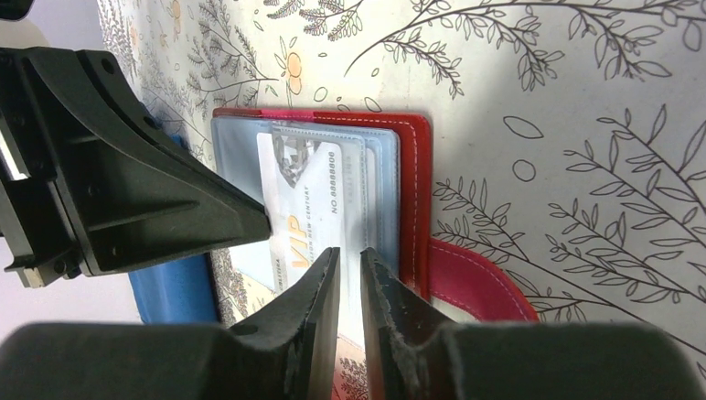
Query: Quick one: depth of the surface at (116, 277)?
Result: 0.649 meters
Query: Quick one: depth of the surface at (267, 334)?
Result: 0.069 meters
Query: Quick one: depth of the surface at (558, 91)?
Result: 0.094 meters
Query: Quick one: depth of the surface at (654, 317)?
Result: 0.089 meters
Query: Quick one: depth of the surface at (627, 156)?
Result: 0.086 meters
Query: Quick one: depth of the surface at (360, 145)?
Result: 0.140 meters
